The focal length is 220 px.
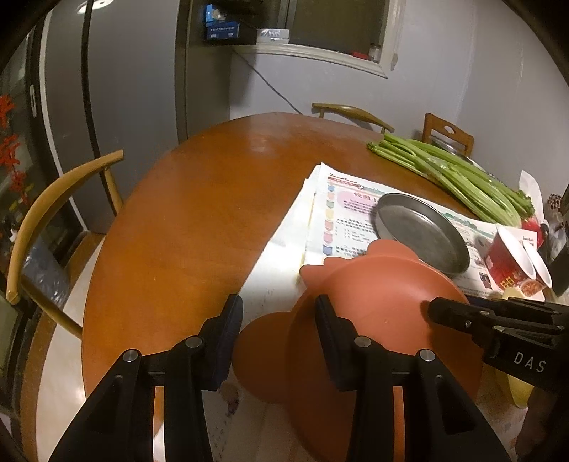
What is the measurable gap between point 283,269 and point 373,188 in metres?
0.216

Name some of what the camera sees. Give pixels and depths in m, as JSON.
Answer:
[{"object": "round wooden table", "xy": [199, 220], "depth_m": 0.208}, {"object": "round metal plate", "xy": [420, 231], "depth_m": 0.243}]

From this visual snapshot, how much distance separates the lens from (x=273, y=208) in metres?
0.236

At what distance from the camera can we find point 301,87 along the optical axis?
1.055m

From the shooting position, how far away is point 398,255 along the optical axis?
0.148 metres

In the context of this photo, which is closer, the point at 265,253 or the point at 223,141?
the point at 265,253

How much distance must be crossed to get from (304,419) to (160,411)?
0.086 metres

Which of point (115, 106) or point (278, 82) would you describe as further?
point (278, 82)

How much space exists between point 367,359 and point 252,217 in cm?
17.9

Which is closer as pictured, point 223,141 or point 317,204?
point 317,204

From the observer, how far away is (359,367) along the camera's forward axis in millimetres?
68

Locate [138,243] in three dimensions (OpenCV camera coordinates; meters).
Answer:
(-0.136, 0.000, 0.178)

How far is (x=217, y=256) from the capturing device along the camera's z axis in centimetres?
18.1

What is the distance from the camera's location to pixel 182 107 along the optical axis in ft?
2.049

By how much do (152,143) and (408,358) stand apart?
3.011ft

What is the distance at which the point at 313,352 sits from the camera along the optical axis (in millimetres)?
108

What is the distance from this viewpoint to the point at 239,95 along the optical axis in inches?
42.83

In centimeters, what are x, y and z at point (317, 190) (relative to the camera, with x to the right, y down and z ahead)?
(4.7, -6.7, 27.3)
